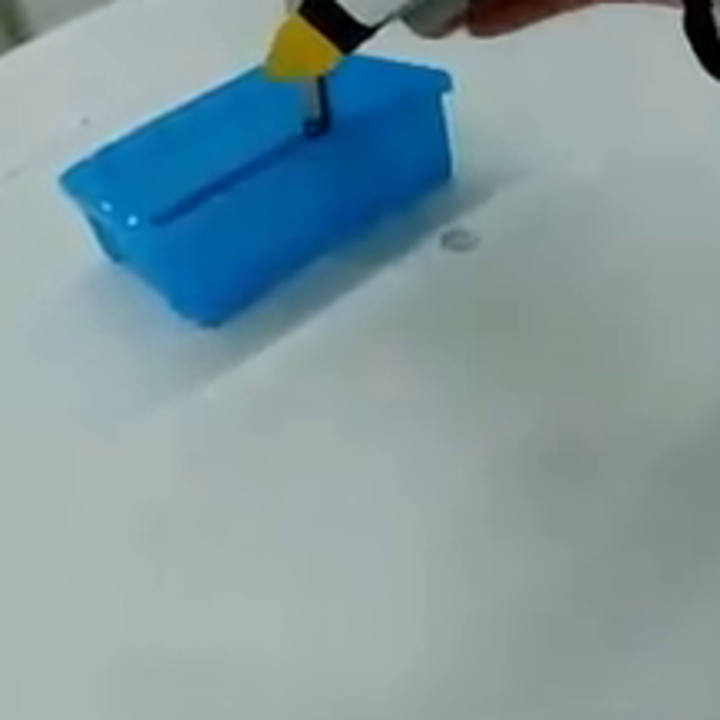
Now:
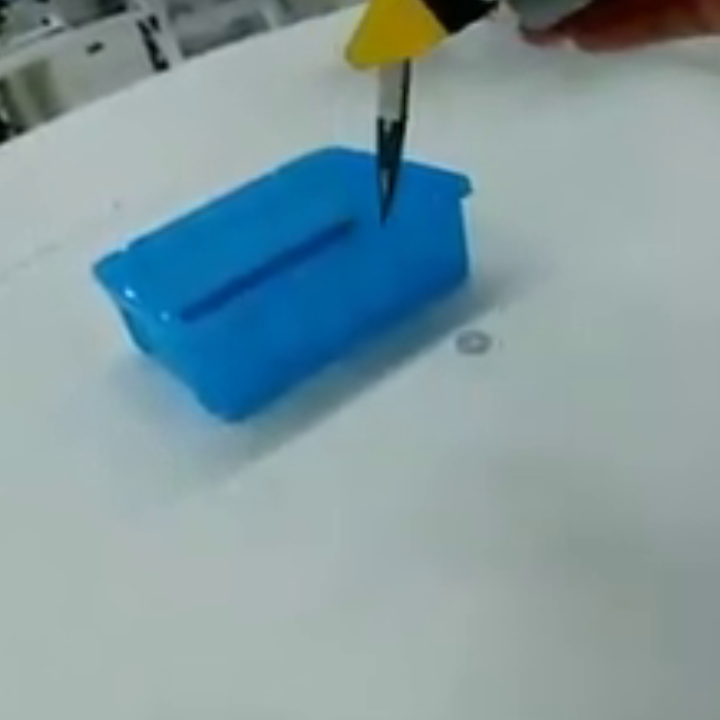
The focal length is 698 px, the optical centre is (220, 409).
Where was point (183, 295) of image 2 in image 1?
[155, 202]
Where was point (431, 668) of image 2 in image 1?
[424, 580]
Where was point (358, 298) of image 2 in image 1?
[336, 197]
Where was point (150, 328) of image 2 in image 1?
[119, 236]
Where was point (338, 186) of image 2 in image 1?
hidden
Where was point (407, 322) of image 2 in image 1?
[389, 221]
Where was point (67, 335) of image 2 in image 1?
[38, 251]
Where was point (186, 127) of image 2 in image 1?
[157, 39]
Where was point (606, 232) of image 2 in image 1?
[594, 132]
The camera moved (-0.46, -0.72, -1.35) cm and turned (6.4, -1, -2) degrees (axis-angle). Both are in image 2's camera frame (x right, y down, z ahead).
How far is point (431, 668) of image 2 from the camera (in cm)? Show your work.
Match in image 1: (424, 580)
Lens distortion: too large to triangulate
Estimated depth ~ 19.4 cm
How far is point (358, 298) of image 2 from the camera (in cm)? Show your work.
Match in image 1: (336, 197)
Lens distortion: too large to triangulate
Estimated depth ~ 31.2 cm
